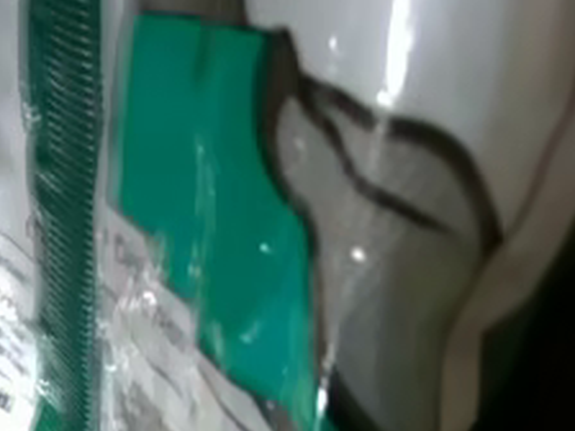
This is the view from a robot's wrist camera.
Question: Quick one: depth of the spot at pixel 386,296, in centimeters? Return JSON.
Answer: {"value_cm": 5.9}

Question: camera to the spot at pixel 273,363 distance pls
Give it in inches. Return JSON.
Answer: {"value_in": 2.6}

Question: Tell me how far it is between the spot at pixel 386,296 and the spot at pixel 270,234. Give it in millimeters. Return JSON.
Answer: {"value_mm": 12}

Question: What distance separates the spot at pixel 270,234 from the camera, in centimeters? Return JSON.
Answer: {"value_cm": 6.7}

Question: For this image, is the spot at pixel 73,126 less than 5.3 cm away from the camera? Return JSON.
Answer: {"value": false}

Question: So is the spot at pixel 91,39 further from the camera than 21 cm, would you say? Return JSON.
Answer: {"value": false}

